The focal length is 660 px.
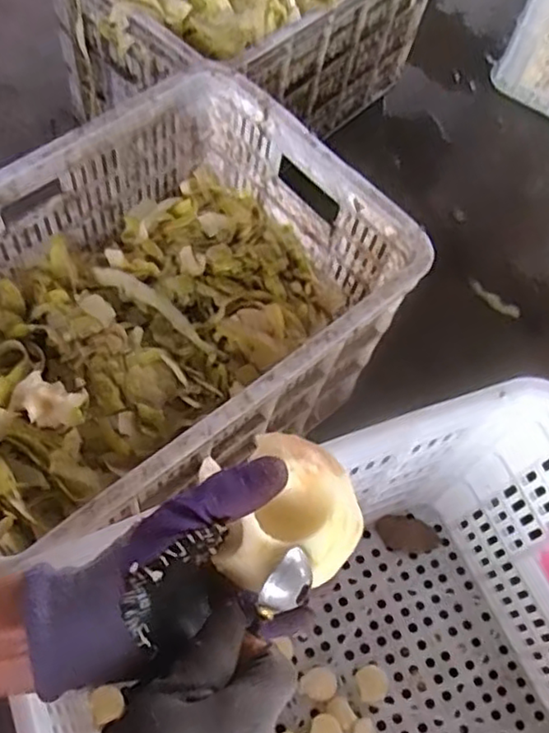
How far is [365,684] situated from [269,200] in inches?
22.75

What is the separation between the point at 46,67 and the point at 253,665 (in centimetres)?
112.9

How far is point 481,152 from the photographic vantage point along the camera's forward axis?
119.2 cm

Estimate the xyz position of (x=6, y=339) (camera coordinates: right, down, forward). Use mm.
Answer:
(-302, -26, 714)

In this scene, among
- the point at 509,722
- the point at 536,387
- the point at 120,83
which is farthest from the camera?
the point at 120,83

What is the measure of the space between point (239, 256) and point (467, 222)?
47.5 centimetres

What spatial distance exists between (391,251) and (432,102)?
2.063 feet

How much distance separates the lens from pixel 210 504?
300 mm

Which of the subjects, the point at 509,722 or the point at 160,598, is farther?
the point at 509,722

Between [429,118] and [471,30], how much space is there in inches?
9.53

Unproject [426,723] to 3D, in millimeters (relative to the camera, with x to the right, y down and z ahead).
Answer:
(167, 402, 712)

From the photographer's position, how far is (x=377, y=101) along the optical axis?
3.936 ft

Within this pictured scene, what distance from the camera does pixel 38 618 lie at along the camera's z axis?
276mm

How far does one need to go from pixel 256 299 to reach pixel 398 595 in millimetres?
390

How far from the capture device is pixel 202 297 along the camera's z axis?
0.78m

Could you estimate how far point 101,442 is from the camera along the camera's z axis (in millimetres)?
686

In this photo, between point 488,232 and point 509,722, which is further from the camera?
point 488,232

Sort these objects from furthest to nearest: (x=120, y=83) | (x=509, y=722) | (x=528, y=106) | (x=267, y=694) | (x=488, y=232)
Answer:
(x=528, y=106) > (x=488, y=232) > (x=120, y=83) > (x=509, y=722) > (x=267, y=694)

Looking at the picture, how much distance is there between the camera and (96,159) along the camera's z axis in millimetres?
727

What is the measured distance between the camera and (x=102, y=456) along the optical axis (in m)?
0.69

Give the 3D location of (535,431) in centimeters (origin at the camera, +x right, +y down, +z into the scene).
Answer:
(24.0, 6.6, 63.7)

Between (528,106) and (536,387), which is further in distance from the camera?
(528,106)

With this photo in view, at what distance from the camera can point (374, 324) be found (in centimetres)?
74.0
